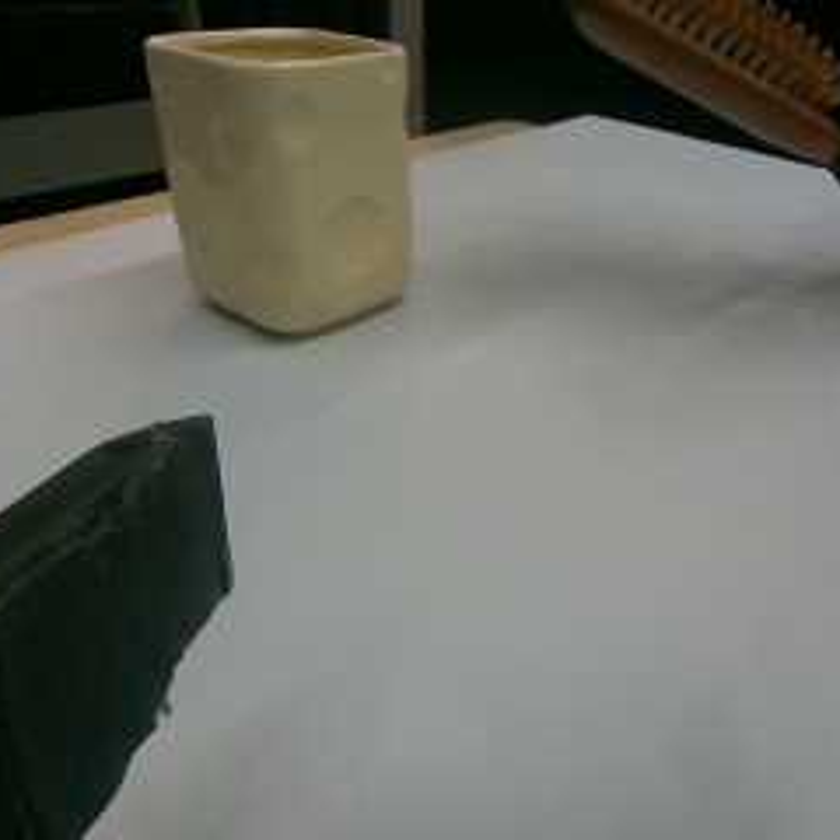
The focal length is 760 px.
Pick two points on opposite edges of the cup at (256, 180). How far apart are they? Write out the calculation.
Actual span ≈ 9.8 cm
Endpoints: (169, 183), (407, 176)
Span in the image = √((407 − 169)² + (183 − 176)²) = 238 px
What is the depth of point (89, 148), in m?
1.594
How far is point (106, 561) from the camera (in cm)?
6.7
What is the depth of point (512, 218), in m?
0.473
